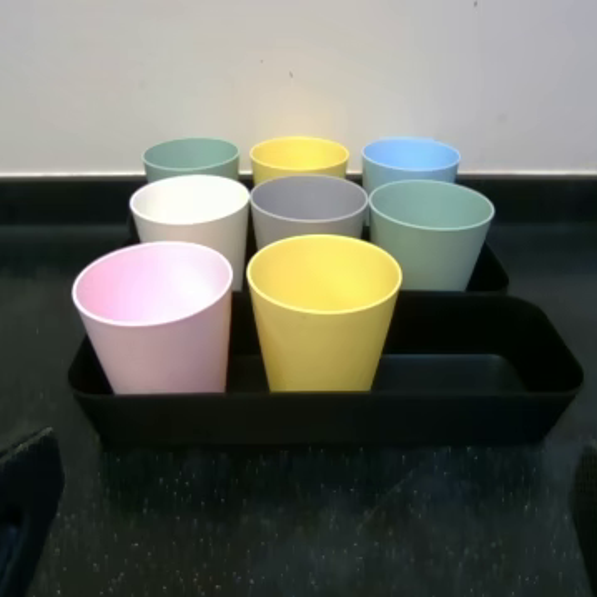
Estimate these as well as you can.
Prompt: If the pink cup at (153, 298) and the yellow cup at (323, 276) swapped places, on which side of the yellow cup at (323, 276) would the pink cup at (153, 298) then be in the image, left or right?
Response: Right

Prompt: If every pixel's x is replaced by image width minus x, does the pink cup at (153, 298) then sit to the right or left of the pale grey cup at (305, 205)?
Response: Right

